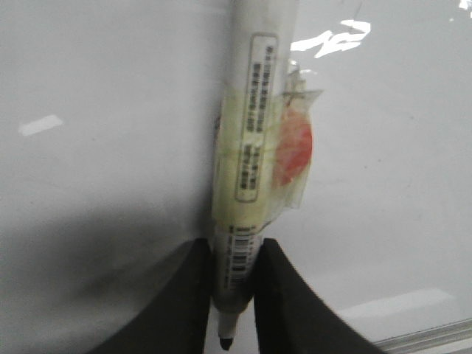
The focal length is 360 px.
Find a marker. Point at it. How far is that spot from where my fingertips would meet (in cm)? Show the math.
Where the fingertips would meet: at (235, 265), depth ≈ 11.6 cm
Marker: at (262, 22), depth ≈ 8.3 cm
Forward = object depth − fingertip depth = 8.3 − 11.6 = -3.3 cm
Right of the fingertips ≈ 0.6 cm
Down from the fingertips ≈ -6.5 cm
Straight-line distance = √(forward² + right² + down²) = √((-3.3)² + 0.6² + (-6.5)²) = 7.3 cm
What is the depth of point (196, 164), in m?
0.119
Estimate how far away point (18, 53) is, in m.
0.103
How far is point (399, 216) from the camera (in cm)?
13.3
